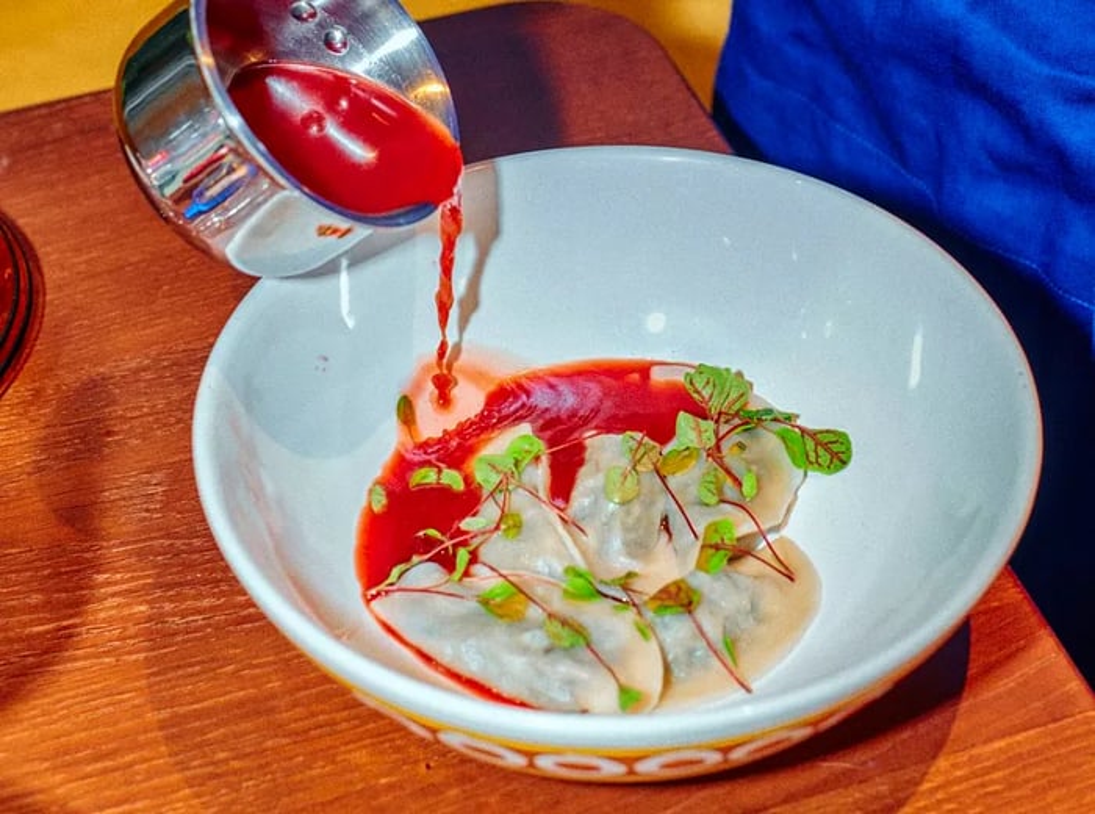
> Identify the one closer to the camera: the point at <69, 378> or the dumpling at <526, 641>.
The dumpling at <526, 641>
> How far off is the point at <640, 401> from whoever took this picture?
0.556 meters
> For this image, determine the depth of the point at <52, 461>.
0.541 meters
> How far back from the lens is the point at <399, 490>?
0.531 meters
